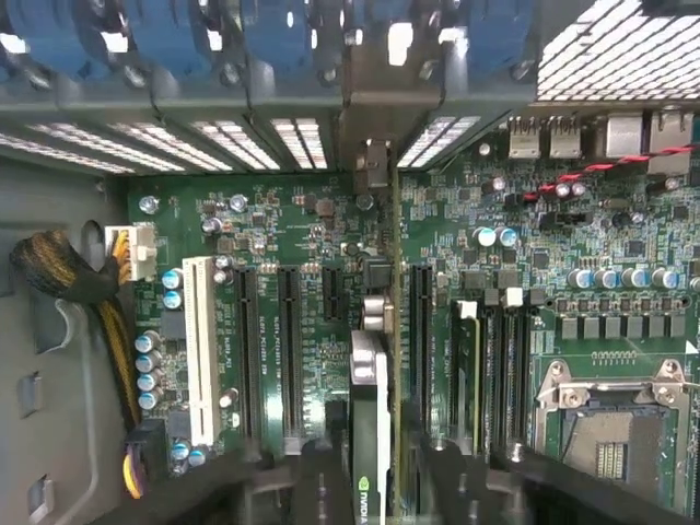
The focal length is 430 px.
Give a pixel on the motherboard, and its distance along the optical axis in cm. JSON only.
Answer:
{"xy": [525, 252], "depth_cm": 20.3}

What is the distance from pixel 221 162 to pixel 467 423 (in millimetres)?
163

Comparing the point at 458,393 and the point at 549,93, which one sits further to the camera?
the point at 458,393

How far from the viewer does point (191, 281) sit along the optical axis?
18.9 cm

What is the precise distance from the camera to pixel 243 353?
0.20 m

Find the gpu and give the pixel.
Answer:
[370, 421]

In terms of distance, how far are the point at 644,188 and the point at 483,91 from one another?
15.6cm

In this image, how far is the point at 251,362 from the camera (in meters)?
0.20

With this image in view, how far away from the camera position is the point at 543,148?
0.19 m

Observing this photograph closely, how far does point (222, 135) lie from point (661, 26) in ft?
0.38

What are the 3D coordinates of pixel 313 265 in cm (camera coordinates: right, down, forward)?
(-1.7, -0.1, 20.2)

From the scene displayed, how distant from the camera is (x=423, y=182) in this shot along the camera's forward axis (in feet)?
0.66

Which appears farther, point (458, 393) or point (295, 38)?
point (458, 393)

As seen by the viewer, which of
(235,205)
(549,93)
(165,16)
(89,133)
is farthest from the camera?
(235,205)

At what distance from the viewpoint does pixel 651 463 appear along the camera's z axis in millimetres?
211

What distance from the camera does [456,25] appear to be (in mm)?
84

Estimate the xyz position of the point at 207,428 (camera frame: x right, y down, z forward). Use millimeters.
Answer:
(-65, 73, 196)

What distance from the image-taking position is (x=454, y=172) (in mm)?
200

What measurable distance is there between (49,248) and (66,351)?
52 mm
